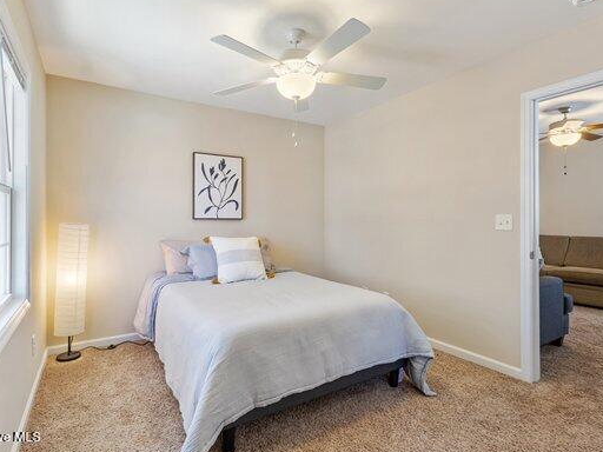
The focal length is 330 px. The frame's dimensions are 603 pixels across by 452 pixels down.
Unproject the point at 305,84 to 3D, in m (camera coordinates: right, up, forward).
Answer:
(0.02, 0.90, 2.11)

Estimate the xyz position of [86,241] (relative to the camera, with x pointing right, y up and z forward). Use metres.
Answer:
(-1.79, -0.13, 2.72)

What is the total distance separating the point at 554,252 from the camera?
521 cm

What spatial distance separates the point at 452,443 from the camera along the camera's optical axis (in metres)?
1.79

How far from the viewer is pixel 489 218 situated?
2.71m

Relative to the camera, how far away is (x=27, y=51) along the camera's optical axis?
197 centimetres

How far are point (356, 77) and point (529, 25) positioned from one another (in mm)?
1173

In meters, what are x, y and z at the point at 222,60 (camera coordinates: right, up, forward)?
(-0.62, 1.28, 2.55)

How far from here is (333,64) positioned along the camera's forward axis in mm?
2648

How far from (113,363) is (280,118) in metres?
3.06

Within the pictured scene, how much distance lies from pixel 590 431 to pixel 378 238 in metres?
2.15

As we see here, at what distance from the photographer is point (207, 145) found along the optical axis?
3536mm

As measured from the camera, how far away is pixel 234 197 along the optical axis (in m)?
3.69

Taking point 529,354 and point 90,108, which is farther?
point 90,108

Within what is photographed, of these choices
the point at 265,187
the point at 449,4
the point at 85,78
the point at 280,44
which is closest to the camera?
the point at 449,4

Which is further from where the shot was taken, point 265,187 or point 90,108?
point 265,187

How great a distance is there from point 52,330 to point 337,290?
2.45 meters

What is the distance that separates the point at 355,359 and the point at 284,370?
1.62 feet

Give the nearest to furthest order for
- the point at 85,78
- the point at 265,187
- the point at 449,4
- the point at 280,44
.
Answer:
the point at 449,4 < the point at 280,44 < the point at 85,78 < the point at 265,187

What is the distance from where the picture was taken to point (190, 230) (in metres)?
3.45

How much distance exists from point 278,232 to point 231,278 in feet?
4.08

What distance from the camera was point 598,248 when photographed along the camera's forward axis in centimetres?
478
